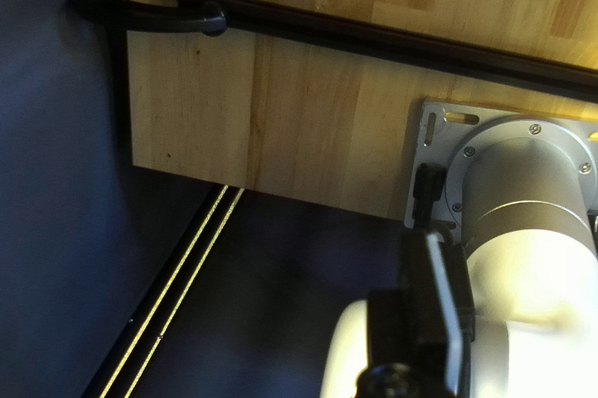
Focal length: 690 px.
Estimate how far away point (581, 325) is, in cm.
36.3
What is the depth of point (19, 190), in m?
0.505
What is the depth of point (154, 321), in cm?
82.6
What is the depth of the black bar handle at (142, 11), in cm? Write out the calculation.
True span: about 12.0 cm
Edges: (68, 1), (227, 24)
Span in the image = sqrt((227 - 68)^2 + (24 - 1)^2) = 161 px
Depth = focal length * true span / span in the image = 690 * 12.0 / 161 = 51.4 cm
